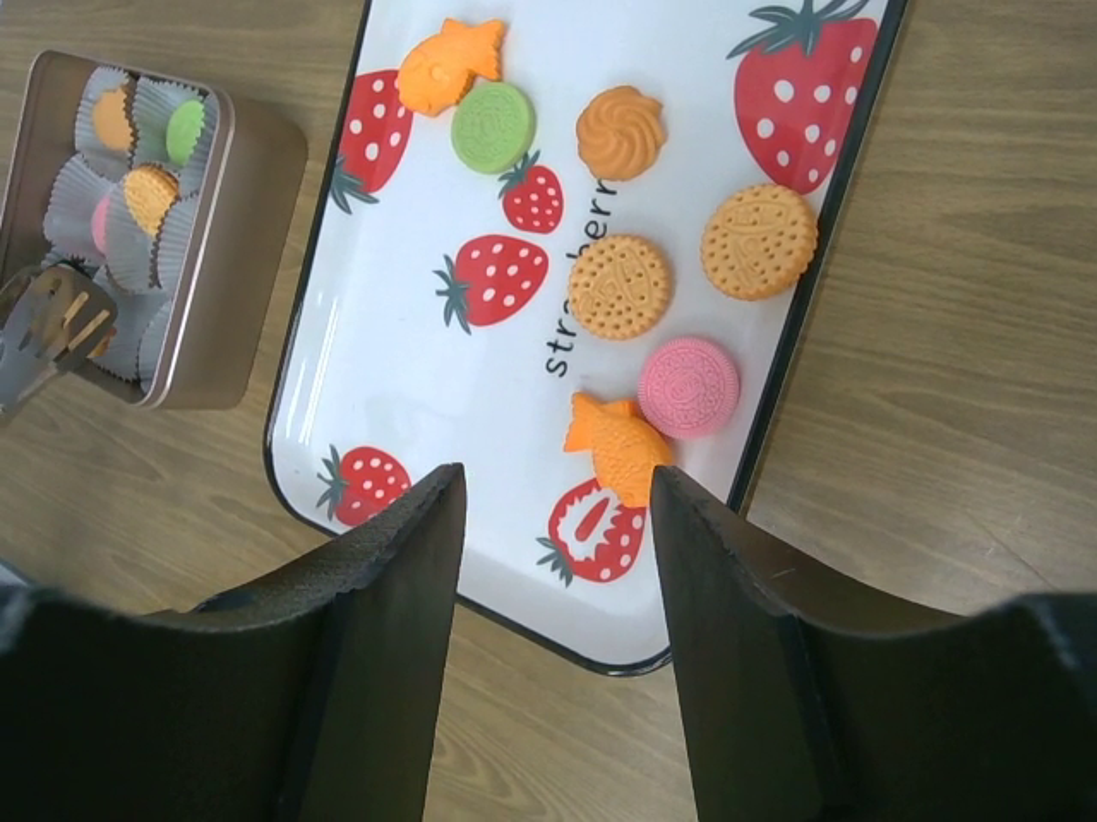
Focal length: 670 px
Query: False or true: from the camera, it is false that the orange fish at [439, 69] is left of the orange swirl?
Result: False
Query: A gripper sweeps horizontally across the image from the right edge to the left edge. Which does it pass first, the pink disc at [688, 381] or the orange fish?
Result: The pink disc
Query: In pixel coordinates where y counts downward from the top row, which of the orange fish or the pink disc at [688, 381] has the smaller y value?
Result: The orange fish
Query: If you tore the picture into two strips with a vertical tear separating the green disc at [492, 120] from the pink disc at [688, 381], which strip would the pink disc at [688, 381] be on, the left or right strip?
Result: Right
